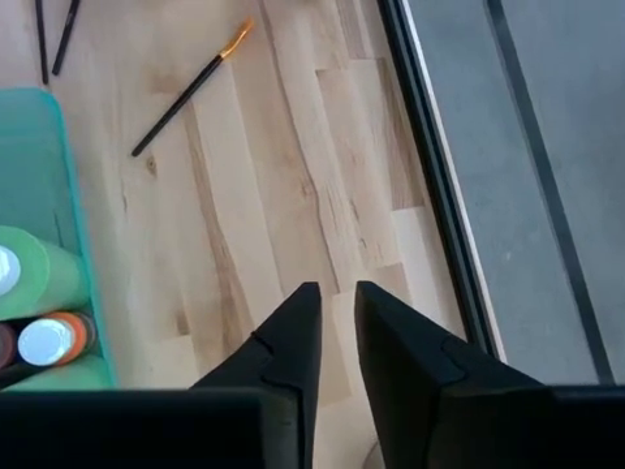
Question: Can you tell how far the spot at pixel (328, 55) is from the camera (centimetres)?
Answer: 45.4 cm

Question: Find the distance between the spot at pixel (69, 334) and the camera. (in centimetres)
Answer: 25.9 cm

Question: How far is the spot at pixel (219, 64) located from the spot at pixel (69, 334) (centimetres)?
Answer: 28.3 cm

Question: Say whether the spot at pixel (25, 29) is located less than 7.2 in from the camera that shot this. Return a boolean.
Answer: false

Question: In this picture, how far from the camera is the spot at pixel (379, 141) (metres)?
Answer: 0.456 m

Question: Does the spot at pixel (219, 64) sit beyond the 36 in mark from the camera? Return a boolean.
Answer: false

